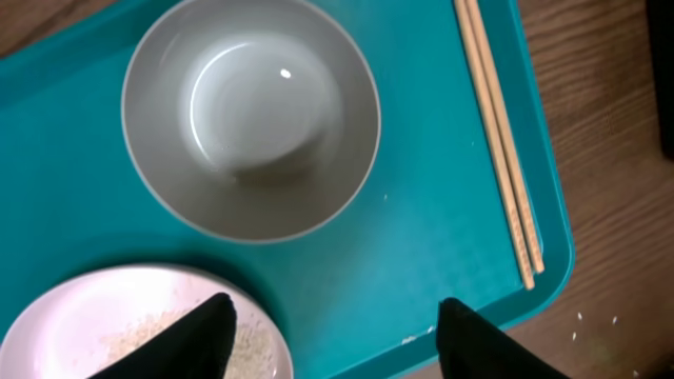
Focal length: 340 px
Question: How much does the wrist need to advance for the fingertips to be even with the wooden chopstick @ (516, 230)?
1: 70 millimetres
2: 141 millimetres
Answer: 2: 141 millimetres

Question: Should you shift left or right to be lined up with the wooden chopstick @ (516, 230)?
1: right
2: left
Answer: 1: right

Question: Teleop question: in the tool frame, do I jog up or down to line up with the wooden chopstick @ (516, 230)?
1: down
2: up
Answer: 1: down

